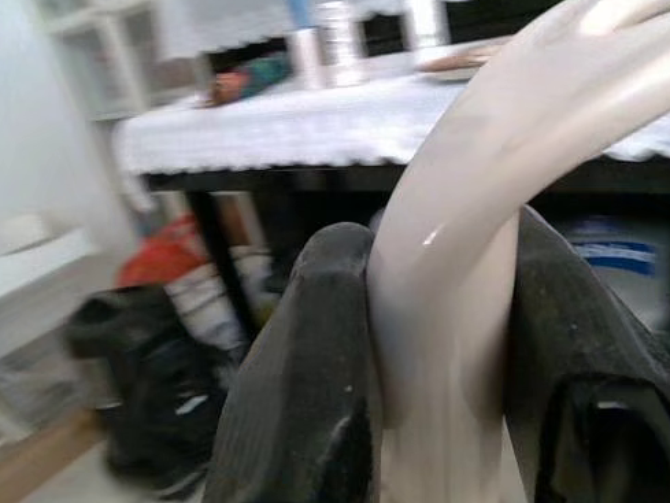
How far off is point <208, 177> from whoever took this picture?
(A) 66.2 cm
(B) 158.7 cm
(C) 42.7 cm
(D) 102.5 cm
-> (D)
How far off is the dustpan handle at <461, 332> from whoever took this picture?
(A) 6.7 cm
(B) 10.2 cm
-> (A)
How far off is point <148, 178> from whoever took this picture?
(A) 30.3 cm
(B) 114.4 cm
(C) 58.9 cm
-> (B)
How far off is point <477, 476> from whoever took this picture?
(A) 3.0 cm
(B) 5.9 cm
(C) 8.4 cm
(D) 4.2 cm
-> (C)
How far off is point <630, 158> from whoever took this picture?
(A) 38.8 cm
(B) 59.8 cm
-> (B)
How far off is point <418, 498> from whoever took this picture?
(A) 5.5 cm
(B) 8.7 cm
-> (B)
